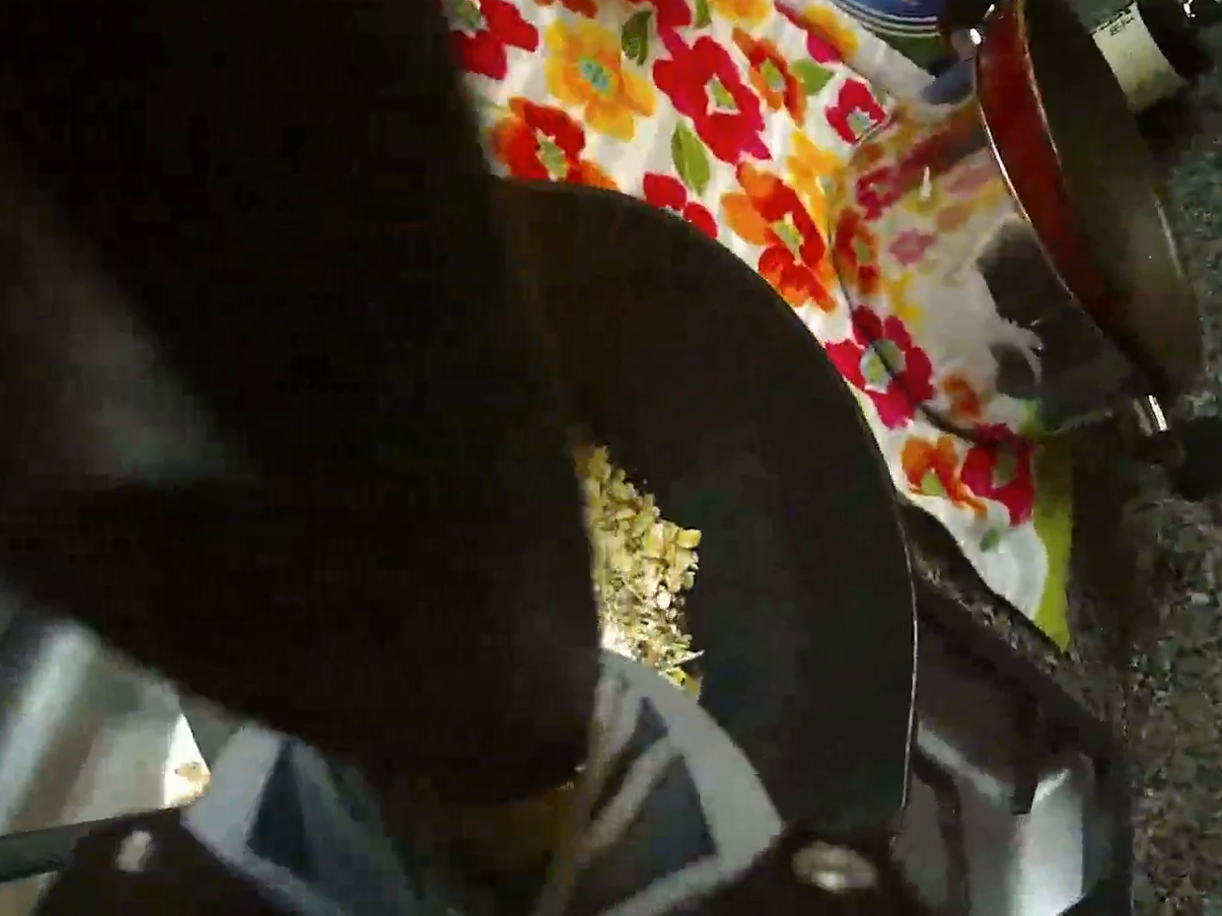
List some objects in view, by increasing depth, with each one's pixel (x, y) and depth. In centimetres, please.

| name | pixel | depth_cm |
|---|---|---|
| black frying pan | [673, 355] | 24.0 |
| chopped food | [645, 564] | 26.7 |

